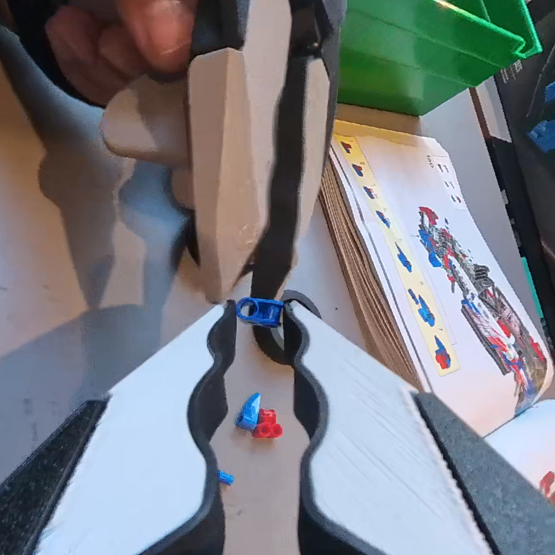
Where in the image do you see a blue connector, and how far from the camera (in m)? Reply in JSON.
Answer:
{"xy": [257, 311], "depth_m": 0.149}

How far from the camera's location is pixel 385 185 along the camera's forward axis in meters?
0.362

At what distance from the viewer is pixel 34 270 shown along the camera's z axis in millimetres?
198

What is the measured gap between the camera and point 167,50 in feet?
0.477

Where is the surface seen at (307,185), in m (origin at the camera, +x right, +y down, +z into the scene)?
(0.010, -0.030, 0.172)

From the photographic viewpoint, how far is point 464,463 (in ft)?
0.254

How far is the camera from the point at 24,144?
0.218 metres

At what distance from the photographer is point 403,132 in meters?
0.441

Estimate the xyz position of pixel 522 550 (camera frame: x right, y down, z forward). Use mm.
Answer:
(36, 40, 61)

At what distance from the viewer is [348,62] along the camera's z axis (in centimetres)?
33.9

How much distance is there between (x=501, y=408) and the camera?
33.6 cm
